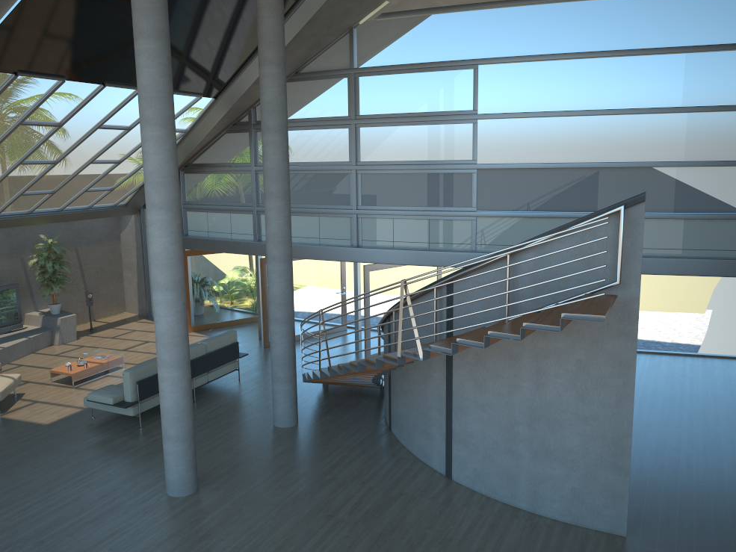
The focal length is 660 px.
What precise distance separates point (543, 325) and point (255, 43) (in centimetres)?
800

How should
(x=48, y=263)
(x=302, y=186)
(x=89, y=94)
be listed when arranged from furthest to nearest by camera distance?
1. (x=48, y=263)
2. (x=302, y=186)
3. (x=89, y=94)

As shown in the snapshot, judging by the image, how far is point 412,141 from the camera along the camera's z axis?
12.7 m

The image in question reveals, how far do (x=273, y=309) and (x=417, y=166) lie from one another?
452 centimetres

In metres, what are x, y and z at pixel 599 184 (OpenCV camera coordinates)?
(4.08, -1.62, 11.66)

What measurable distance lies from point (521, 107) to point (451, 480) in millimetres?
6810

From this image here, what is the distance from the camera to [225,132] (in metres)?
14.8

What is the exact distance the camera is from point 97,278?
17.2 metres

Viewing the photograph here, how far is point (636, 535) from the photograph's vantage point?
7.05 m

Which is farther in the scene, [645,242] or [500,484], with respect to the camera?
[645,242]

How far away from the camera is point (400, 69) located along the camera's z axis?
12.5 metres

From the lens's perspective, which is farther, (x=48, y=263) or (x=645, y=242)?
(x=48, y=263)

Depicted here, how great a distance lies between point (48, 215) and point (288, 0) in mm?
7462

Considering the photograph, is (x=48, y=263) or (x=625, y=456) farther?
(x=48, y=263)

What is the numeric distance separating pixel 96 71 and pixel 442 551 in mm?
8299

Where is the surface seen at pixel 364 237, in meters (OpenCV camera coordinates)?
(-0.08, -0.79, 13.45)

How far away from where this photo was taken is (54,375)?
12394 mm

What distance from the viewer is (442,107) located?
12349mm

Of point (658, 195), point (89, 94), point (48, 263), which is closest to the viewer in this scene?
point (89, 94)

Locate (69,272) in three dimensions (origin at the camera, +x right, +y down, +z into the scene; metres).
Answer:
(-6.79, -0.09, 15.07)

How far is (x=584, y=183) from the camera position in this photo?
38.5 feet

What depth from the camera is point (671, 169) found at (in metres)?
11.3

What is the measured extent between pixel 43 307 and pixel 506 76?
38.7 feet
